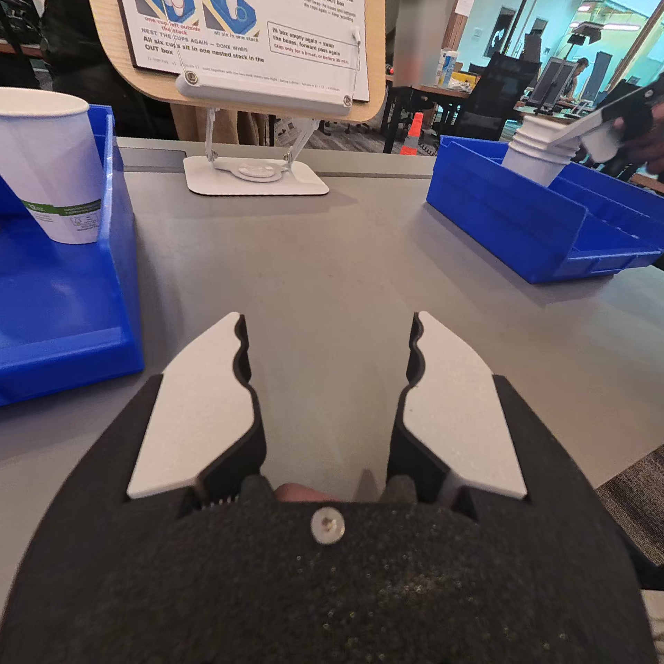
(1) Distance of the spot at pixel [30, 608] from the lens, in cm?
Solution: ~4 cm.
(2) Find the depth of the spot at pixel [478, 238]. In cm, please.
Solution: ~43 cm.
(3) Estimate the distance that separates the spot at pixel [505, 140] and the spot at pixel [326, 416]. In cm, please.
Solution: ~580 cm.
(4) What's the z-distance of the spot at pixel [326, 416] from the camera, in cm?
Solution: ~20 cm.
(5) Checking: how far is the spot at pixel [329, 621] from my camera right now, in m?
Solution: ~0.04 m.
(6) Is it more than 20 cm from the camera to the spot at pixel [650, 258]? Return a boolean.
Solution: True
